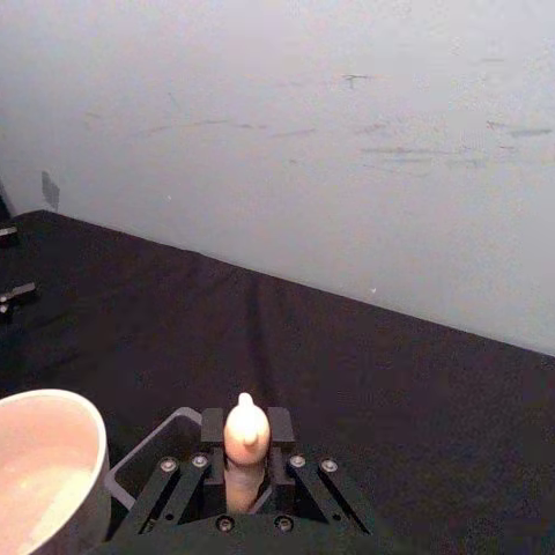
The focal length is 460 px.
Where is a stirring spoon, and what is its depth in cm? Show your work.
Pixel: (248, 445)
Opposite edges: (224, 452), (266, 452)
Apparent size = 266 − 224 = 42 px
True size ≈ 1.3 cm
Depth = focal length × true size / apparent size = 460 × 1.3 / 42 = 14.2 cm
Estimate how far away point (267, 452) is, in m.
0.147
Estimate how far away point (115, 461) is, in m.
0.353
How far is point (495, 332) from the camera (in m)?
0.401
